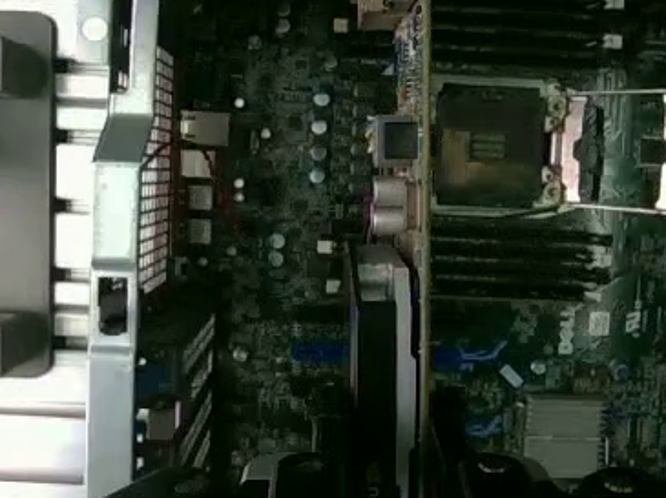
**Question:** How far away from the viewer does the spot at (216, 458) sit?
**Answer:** around 41.2 cm

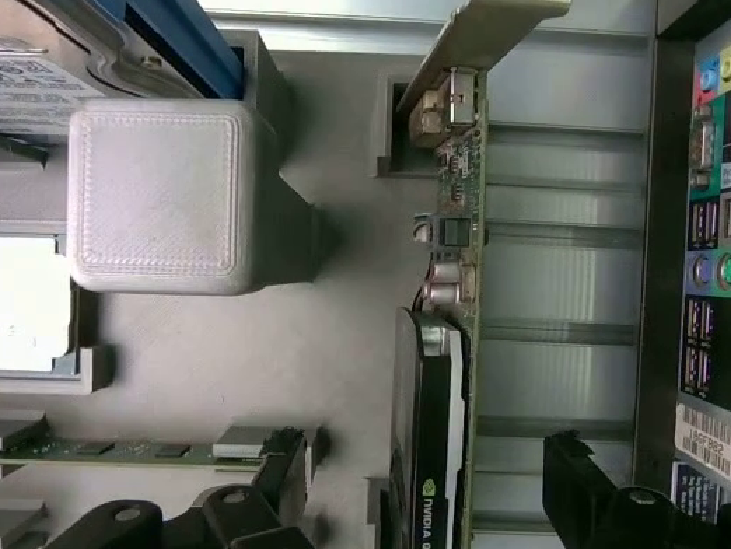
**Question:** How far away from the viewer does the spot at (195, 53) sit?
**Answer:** around 14.4 cm

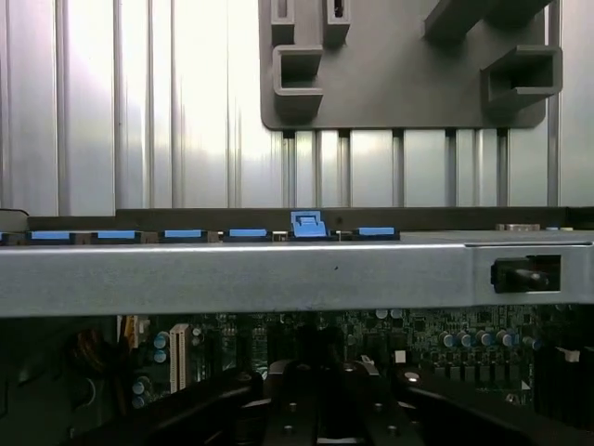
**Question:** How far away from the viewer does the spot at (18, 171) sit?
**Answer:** around 25.6 cm

